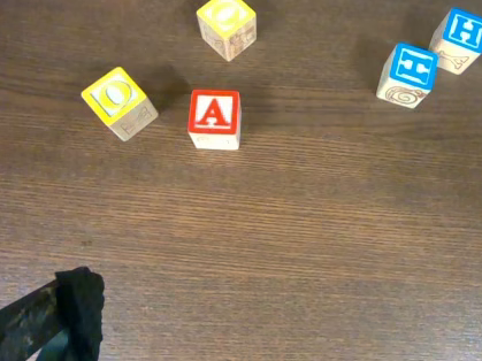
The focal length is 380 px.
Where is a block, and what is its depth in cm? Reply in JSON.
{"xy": [115, 97], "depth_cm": 23.5}
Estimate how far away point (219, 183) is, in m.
0.254
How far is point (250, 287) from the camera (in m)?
0.235
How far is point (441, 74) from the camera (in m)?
0.289
